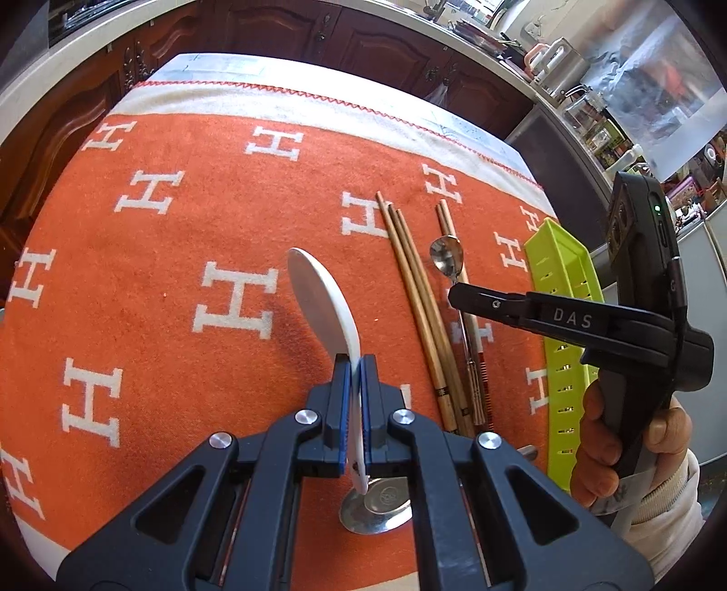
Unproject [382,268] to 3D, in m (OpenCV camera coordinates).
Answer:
(0.019, -0.013, 0.200)

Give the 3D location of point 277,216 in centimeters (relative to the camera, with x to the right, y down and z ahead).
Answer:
(-5.5, -4.9, 18.7)

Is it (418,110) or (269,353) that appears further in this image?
(418,110)

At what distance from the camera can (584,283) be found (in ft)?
0.943

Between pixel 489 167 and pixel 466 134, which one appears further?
pixel 466 134

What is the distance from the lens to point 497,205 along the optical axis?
0.308 metres

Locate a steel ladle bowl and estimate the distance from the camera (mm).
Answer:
[376, 511], 123 mm

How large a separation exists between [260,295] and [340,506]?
13.4 centimetres

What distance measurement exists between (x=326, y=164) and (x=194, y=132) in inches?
5.04

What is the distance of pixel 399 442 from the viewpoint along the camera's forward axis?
70 millimetres

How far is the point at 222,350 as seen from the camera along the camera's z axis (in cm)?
13.9

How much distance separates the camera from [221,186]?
0.180 meters

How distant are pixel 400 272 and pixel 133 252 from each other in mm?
189

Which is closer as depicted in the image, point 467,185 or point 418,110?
point 467,185

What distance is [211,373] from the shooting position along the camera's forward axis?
13.1 centimetres

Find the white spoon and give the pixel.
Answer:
(325, 304)

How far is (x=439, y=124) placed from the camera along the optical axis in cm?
35.9

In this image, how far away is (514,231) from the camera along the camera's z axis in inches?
11.77

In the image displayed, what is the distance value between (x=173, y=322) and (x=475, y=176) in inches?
14.04
